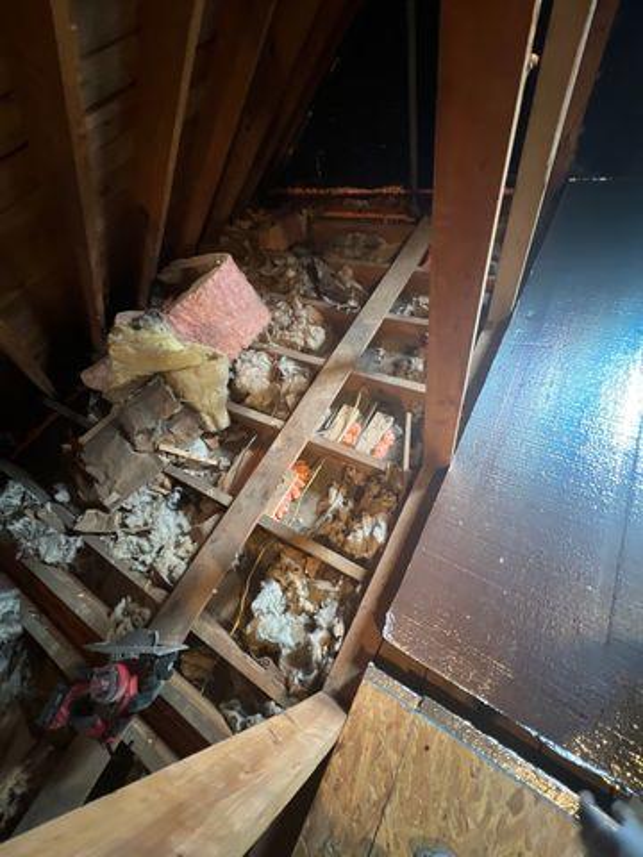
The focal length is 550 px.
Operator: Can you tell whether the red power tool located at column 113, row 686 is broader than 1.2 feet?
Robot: no
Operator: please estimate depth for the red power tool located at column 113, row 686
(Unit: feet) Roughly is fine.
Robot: ~4 feet
